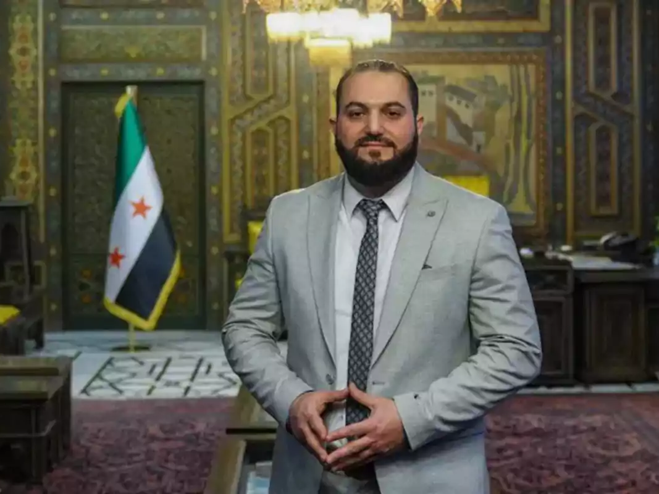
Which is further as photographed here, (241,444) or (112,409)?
(112,409)

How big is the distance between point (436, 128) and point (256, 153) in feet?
5.00

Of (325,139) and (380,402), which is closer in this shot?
(380,402)

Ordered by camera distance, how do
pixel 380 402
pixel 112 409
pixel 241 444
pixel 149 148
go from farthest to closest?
pixel 149 148
pixel 112 409
pixel 241 444
pixel 380 402

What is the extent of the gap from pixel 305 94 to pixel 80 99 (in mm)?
1906

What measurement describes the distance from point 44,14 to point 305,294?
7862 millimetres

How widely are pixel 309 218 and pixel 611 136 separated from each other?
25.2ft

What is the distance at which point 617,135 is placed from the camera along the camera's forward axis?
9.26m

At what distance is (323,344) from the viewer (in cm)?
192

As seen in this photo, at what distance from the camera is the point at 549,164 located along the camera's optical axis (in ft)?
30.4

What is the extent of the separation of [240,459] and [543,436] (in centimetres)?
290

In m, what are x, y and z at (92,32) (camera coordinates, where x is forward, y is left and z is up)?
(9.21, 1.97, 1.79)

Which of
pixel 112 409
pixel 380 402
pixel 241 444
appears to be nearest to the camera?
pixel 380 402

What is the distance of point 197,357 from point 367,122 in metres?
6.52

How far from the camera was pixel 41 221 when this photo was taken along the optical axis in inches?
364

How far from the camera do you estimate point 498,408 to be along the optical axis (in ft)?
21.1

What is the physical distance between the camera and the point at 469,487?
1.92m

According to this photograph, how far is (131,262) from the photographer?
8.31 metres

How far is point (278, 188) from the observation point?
925 cm

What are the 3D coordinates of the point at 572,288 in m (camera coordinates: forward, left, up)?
(7.05, -1.55, -0.26)

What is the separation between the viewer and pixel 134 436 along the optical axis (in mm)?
5838

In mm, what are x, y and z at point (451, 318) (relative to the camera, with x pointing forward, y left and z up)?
(1910, -210, -123)
